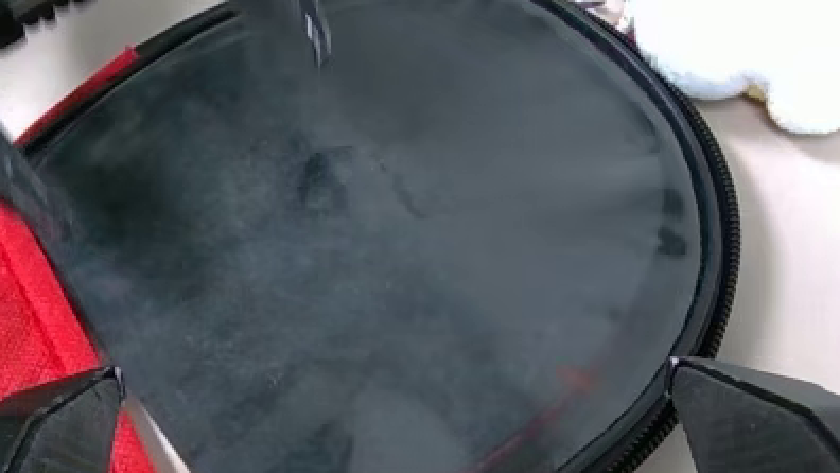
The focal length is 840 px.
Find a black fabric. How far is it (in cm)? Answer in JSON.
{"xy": [382, 281], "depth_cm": 19.6}
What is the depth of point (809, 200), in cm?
20.1
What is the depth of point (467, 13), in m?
0.229
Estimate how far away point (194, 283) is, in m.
0.203
